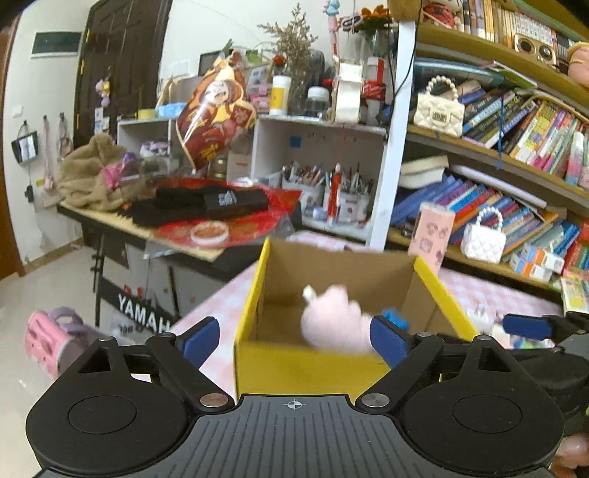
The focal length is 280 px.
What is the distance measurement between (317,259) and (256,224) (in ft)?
0.91

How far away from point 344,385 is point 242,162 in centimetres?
80.5

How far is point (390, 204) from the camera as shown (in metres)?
0.65

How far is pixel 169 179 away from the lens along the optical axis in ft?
2.42

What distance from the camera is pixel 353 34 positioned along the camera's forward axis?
69.9 cm

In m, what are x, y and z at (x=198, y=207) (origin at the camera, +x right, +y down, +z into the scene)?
(-0.241, -0.115, 0.643)

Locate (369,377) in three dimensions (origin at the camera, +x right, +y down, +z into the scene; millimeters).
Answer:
(63, 107, 215)

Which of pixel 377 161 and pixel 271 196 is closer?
pixel 271 196

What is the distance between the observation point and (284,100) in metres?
0.72

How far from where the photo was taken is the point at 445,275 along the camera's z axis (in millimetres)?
609

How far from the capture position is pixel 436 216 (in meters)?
0.52

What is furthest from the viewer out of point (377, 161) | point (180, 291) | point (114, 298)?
point (180, 291)

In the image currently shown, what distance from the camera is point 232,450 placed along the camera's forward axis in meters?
0.04

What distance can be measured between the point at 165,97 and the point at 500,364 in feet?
4.65

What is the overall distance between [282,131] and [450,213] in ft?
2.16

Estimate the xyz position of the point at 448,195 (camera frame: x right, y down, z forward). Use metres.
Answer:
(0.417, -0.159, 0.660)

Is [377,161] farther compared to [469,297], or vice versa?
[377,161]

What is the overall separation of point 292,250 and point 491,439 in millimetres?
369

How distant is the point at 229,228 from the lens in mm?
621

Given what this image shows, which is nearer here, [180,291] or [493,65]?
[493,65]

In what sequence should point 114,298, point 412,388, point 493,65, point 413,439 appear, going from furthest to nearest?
point 114,298 → point 493,65 → point 412,388 → point 413,439

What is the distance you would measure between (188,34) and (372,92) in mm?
1013

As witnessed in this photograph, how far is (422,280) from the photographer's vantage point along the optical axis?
371 millimetres
